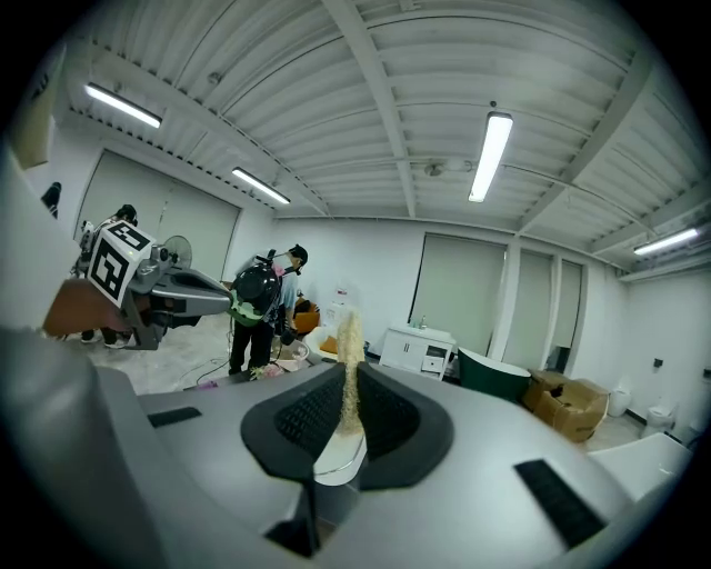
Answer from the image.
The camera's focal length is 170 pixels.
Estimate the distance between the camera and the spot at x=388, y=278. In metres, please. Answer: 3.10 meters
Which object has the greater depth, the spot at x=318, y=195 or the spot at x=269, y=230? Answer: The spot at x=269, y=230
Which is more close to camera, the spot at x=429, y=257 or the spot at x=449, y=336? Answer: The spot at x=449, y=336
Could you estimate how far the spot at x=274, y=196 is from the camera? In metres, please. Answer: 2.64 meters
